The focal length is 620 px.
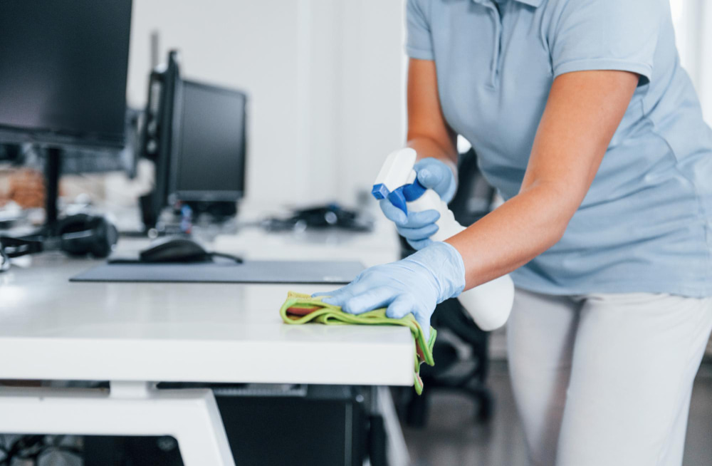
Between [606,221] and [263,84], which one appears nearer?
[606,221]

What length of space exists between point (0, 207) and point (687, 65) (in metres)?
3.56

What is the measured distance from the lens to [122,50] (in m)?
1.24

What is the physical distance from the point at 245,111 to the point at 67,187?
2.06 metres

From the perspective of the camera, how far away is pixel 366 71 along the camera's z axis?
4.08 meters

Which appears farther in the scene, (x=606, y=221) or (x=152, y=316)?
(x=606, y=221)

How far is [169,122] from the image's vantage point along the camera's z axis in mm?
1593

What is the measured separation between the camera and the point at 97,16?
1.14m

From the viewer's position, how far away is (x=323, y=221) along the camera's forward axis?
80.9 inches

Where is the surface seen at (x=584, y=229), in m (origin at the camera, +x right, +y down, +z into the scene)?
(0.39, -0.01, 1.05)

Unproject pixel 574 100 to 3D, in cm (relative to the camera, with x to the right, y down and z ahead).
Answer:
(28, -17, 79)

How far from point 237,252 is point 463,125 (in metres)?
0.50

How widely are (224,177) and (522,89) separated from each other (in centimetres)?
157

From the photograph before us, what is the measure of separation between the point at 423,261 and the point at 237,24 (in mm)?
3787

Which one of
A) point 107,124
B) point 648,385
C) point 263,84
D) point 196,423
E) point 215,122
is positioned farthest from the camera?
point 263,84

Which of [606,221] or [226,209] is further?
[226,209]

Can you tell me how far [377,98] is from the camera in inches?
161

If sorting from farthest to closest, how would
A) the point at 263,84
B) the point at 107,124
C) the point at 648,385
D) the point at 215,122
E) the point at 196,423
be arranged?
1. the point at 263,84
2. the point at 215,122
3. the point at 107,124
4. the point at 648,385
5. the point at 196,423

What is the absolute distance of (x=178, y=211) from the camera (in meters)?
2.31

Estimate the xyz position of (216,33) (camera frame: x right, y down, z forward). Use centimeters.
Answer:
(-93, -133, 411)

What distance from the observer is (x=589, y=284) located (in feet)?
3.44

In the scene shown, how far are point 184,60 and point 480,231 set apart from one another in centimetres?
377

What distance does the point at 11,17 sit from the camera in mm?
924
